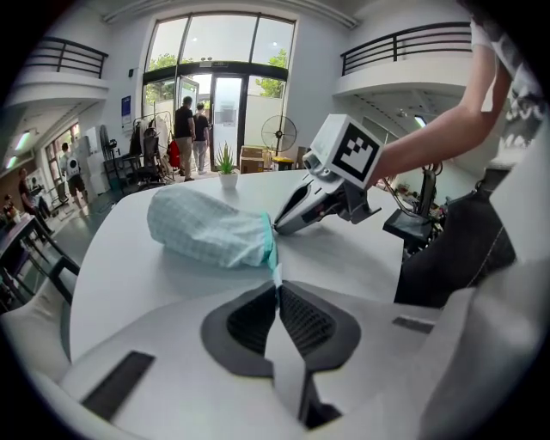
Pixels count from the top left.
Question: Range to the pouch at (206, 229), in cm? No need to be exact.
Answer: 16 centimeters

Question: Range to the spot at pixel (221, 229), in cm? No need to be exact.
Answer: 18 centimeters

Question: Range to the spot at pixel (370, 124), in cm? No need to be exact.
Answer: 282 centimeters

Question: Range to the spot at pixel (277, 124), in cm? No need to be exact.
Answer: 251 centimeters

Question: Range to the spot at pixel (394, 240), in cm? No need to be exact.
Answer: 26 centimeters

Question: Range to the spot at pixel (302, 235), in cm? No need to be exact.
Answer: 24 centimeters

